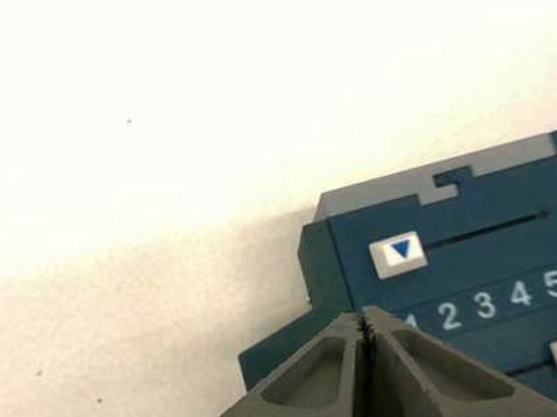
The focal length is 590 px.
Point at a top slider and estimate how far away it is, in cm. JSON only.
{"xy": [398, 252], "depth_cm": 22.6}
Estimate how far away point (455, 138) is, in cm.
33.1
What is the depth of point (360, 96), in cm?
33.2
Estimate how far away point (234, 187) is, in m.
0.320
